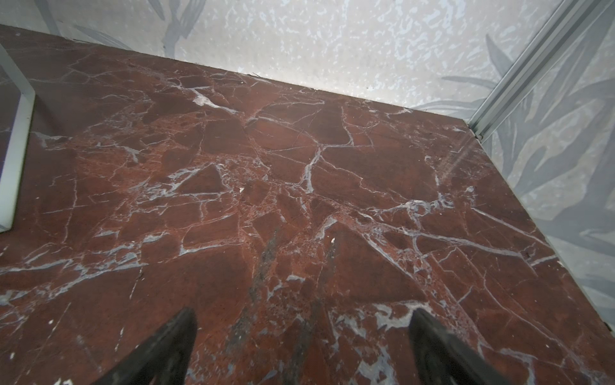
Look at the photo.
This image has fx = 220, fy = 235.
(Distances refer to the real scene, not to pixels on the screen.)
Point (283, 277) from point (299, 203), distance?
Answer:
0.072 m
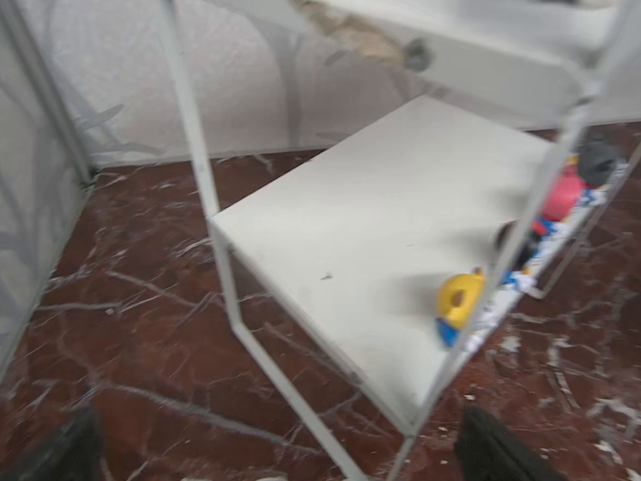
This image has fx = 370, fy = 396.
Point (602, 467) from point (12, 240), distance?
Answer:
0.696 m
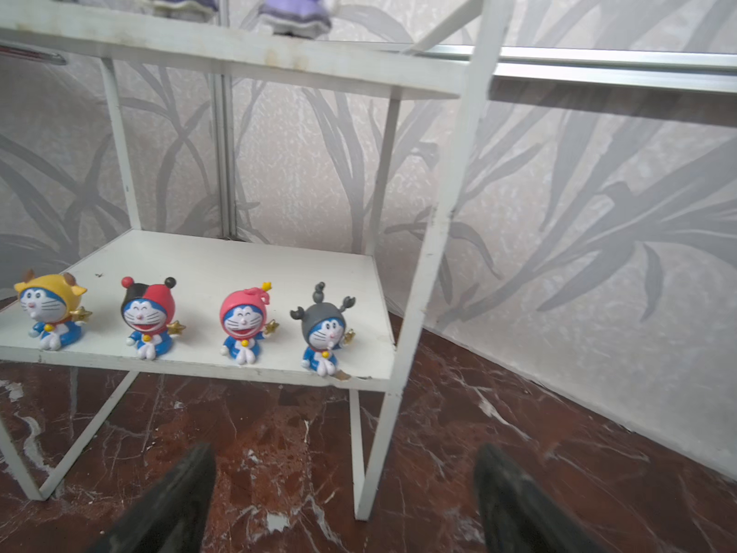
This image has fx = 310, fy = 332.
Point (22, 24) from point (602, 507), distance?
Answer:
0.550 m
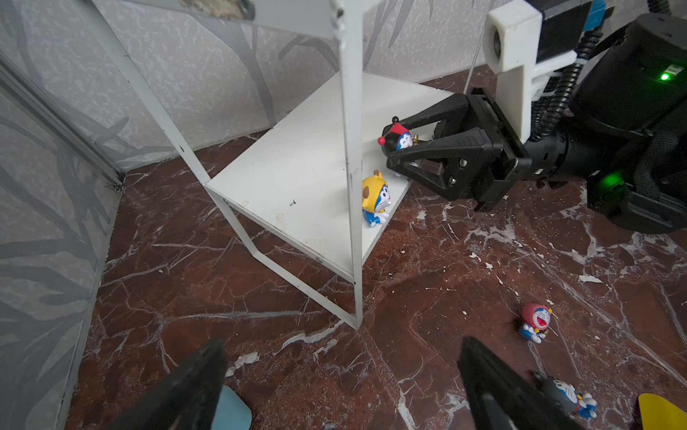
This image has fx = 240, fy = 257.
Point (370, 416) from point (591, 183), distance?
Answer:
0.326 m
